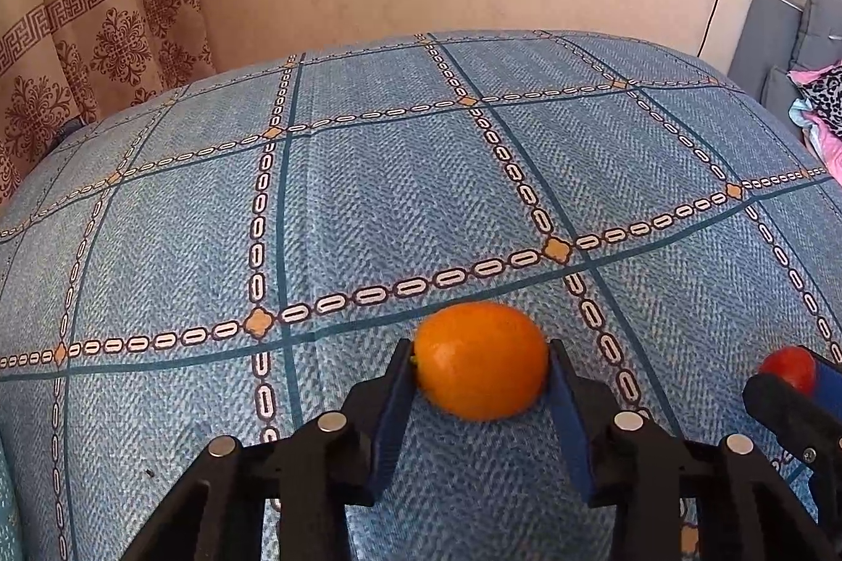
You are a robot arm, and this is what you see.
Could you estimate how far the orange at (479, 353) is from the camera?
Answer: 10.1 cm
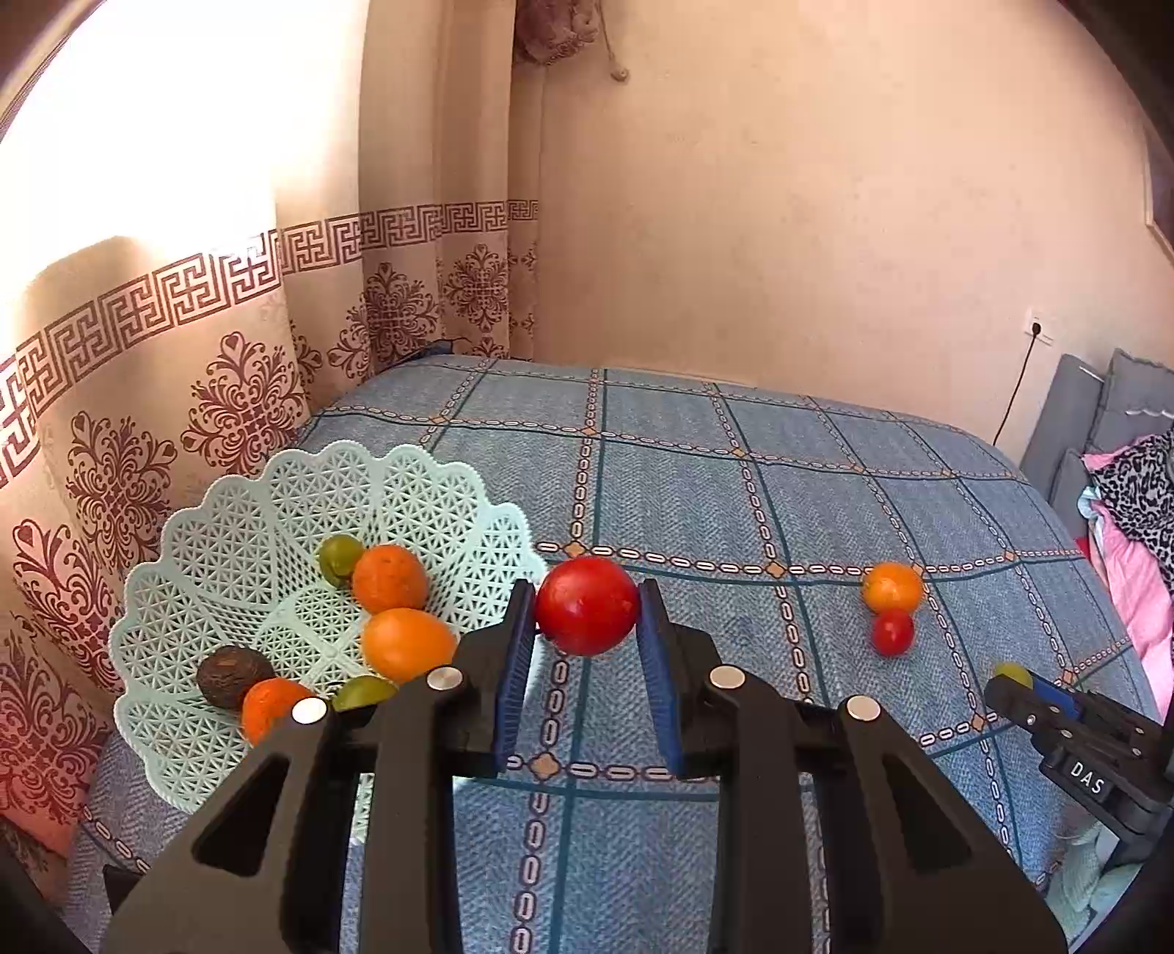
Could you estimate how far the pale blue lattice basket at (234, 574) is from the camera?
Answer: 19.5 cm
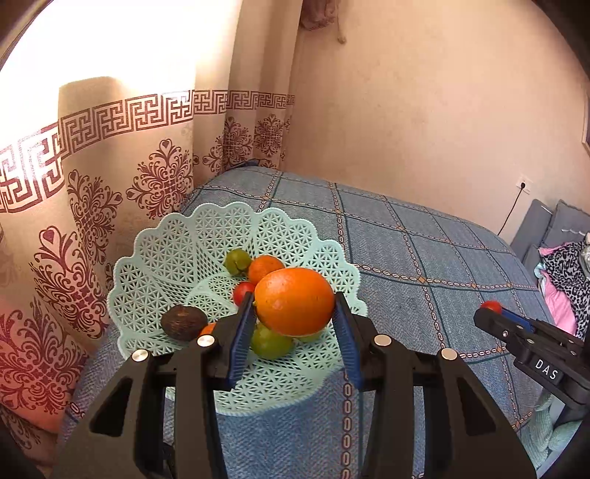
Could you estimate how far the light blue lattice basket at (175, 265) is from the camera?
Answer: 21.4 cm
